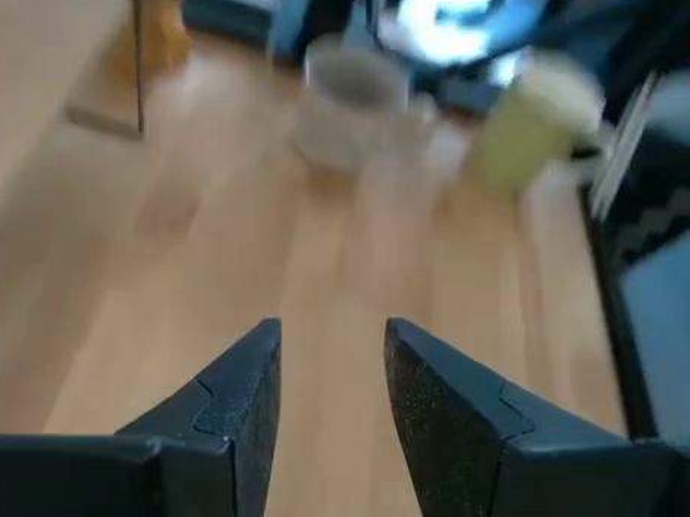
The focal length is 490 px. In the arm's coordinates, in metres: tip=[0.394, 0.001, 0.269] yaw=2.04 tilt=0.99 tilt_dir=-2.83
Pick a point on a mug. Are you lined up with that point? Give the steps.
Mug: at (360, 120)
Where the gripper would land if lowered vertically: (211, 515)
Error right in the picture ≈ 0.101 m
Error up in the picture ≈ 0.316 m
Picture right, in the arm's axes = (cos(yaw), sin(yaw)) = (cos(2.04), sin(2.04)) = (-0.452, 0.892)
Picture up, in the arm's axes = (-sin(yaw), cos(yaw)) = (-0.892, -0.452)
Move = error right × picture right + error up × picture up = 0.101 × (-0.452, 0.892) + 0.316 × (-0.892, -0.452) = (-0.328, -0.053) m
Target = tip + move = (0.394, 0.001) + (-0.328, -0.053) = (0.066, -0.052) m
Distance to move = √((-0.328)² + (-0.053)²) = 0.332 m
Lined up (within 0.02 m)? 0.332 ≥ 0.02, so no
